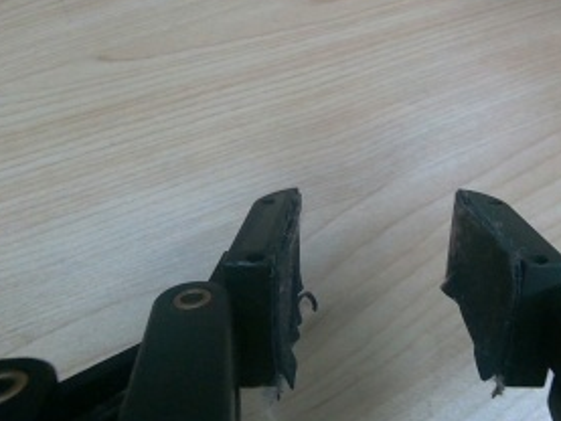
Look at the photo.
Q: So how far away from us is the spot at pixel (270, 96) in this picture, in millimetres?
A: 172 mm
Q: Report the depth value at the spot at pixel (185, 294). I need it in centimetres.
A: 7.6 cm
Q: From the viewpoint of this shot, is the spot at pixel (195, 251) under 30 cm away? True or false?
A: true
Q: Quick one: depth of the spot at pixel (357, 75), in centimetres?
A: 17.4 cm
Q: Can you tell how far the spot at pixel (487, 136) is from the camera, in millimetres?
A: 160 mm
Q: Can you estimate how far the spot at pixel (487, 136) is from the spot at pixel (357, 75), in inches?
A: 2.2 in
